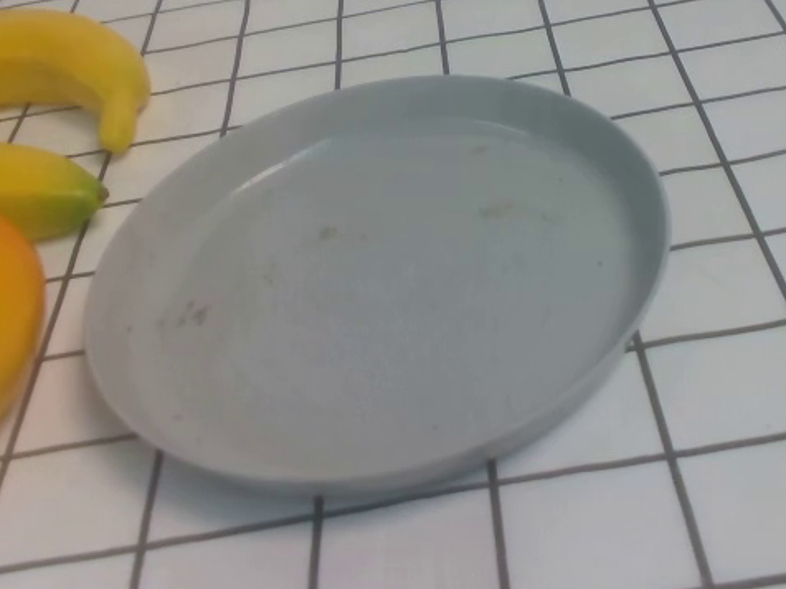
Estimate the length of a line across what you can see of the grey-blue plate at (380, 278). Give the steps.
Real size: about 18.8 cm
Edge pixels: (115, 413), (647, 160)
Size in the image = sqrt((647 - 115)^2 + (413 - 160)^2) = 589 px
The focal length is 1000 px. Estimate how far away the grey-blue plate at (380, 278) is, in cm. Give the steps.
Distance from the camera = focal length * real size / size in the image = 1000 * 18.8 / 589 = 31.9 cm
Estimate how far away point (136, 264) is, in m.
0.352
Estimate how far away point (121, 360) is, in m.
0.321
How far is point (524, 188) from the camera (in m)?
0.365
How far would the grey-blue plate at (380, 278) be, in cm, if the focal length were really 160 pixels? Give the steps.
Distance from the camera = focal length * real size / size in the image = 160 * 18.8 / 589 = 5.1 cm
